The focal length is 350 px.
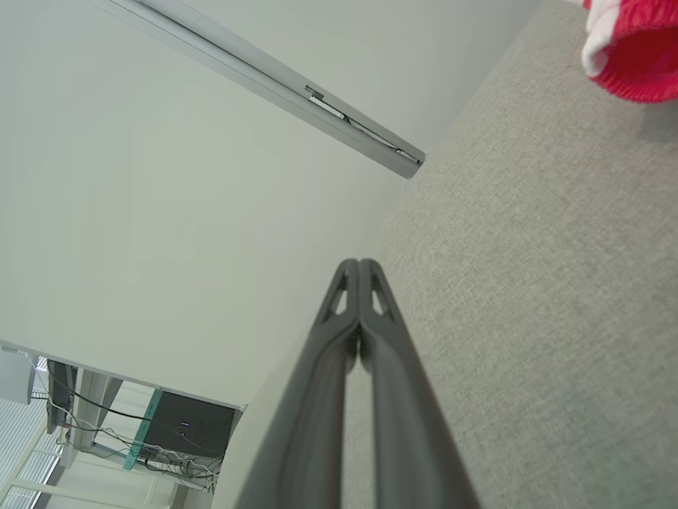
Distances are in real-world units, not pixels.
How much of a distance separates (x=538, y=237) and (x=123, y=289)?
94.9cm

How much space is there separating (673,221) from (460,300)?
11.4 cm

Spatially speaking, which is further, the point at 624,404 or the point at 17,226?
the point at 17,226

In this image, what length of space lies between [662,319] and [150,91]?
74.0 cm

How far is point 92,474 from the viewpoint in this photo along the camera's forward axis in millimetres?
2124

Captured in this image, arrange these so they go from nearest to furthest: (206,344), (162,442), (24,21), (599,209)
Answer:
(599,209)
(24,21)
(206,344)
(162,442)

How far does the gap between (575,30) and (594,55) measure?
143 millimetres

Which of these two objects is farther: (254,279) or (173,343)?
(173,343)

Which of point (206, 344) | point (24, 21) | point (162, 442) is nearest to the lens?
point (24, 21)

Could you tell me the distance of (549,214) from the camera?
18.0cm

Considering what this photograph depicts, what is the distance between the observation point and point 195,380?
108.4 centimetres

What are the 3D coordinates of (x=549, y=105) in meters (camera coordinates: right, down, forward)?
(0.138, -0.098, 0.218)

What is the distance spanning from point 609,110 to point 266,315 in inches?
33.52

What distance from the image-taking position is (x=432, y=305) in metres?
0.240

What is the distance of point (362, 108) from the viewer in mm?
619

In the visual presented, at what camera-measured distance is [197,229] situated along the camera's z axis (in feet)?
2.544

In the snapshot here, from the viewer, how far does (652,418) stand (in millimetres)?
108

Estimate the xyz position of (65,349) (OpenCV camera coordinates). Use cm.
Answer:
(-77.1, 26.8, 101.0)

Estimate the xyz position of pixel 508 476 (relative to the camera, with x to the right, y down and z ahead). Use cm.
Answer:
(7.4, 9.7, 14.6)

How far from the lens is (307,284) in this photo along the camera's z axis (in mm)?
858

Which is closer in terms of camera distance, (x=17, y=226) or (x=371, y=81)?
(x=371, y=81)

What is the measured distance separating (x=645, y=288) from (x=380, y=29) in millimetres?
564

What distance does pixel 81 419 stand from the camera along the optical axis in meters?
1.402
